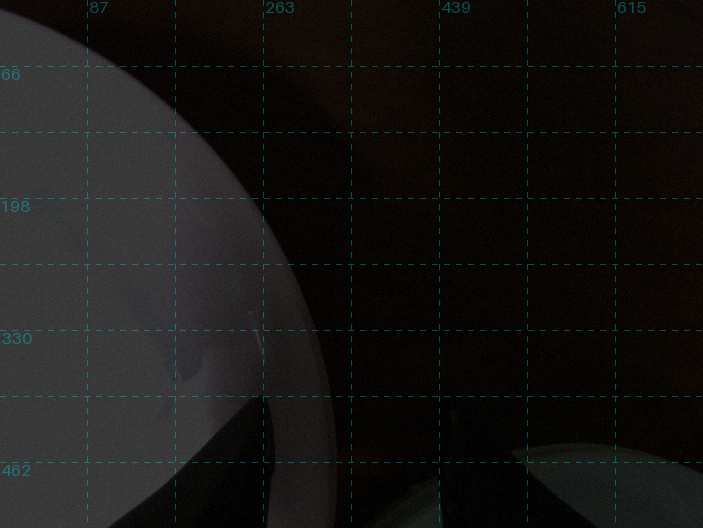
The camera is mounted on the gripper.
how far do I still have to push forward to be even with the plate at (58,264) 3.9 centimetres.
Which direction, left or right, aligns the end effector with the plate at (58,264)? Left.
